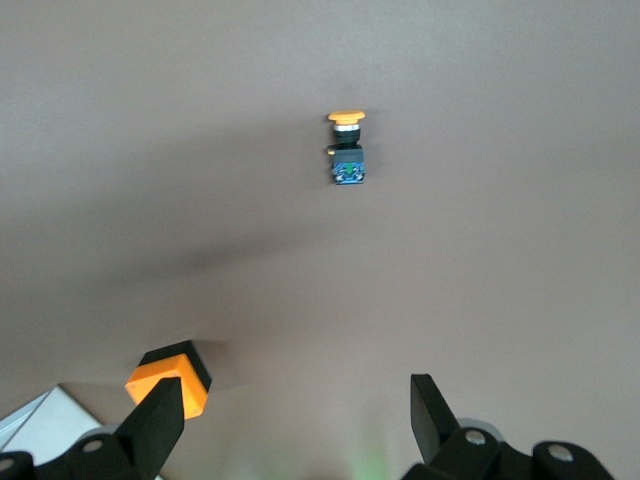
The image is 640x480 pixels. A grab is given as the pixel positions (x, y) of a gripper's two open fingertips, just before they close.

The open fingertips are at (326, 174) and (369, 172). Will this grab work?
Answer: Yes

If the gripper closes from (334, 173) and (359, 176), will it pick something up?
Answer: No

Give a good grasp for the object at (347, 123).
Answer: [[312, 141], [380, 160]]

